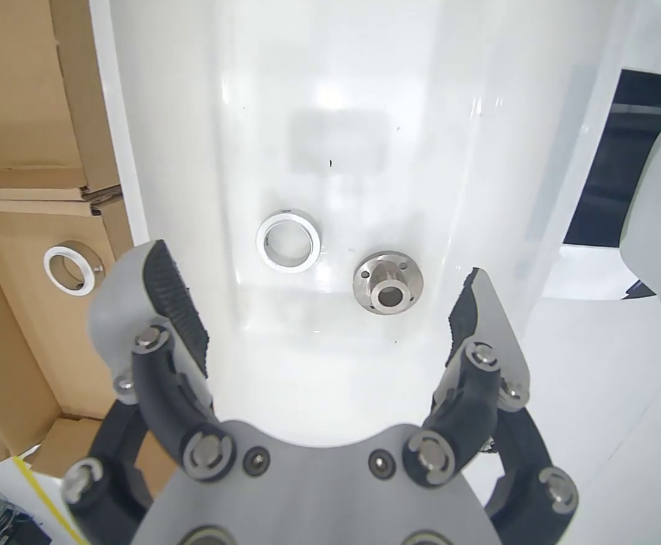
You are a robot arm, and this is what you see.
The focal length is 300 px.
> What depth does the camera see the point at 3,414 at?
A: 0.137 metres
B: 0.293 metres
B
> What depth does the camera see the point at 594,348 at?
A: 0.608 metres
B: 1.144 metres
B
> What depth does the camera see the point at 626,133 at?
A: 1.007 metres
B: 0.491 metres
B
